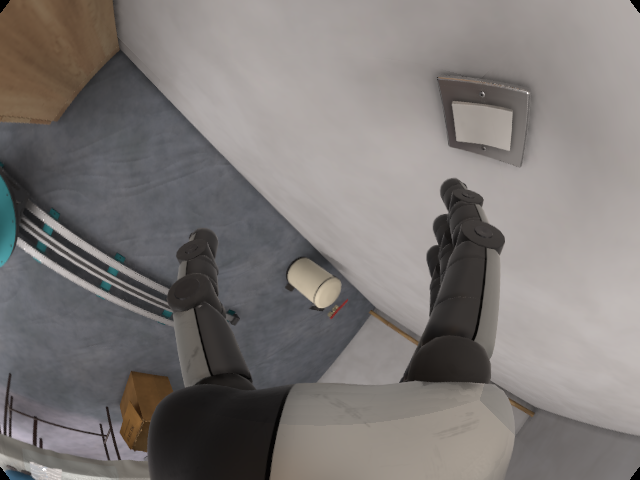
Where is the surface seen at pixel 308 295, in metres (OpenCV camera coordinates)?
(-0.081, 0.389, 1.622)

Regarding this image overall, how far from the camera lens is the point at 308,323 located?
7.482 feet

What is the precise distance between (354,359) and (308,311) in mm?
1467

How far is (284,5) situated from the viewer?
6.65 inches

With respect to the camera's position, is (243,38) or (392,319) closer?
(243,38)

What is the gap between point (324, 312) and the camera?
2396 mm

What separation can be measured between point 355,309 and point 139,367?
7.978 ft

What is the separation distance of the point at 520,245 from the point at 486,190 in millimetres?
111

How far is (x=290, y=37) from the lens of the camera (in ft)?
0.708

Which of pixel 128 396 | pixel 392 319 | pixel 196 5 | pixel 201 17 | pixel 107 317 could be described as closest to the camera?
pixel 196 5

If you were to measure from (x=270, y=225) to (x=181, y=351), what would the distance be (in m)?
1.489

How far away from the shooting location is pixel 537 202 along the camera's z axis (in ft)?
0.599

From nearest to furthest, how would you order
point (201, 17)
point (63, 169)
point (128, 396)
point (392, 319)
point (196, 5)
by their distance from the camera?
point (196, 5) < point (201, 17) < point (63, 169) < point (128, 396) < point (392, 319)

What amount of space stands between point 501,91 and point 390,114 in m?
0.144

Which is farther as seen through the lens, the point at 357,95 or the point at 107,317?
the point at 107,317

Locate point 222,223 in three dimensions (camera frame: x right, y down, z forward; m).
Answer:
(-0.562, -0.095, 1.281)

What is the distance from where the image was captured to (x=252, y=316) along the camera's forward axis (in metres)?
1.723

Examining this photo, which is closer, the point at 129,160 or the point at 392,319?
the point at 129,160

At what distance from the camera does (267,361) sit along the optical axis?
6.841 feet

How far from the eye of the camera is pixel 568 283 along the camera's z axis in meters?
0.211

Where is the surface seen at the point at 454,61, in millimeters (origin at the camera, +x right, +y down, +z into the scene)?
(114, -151, 136)

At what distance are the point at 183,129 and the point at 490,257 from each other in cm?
124.4

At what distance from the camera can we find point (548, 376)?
1.740 ft
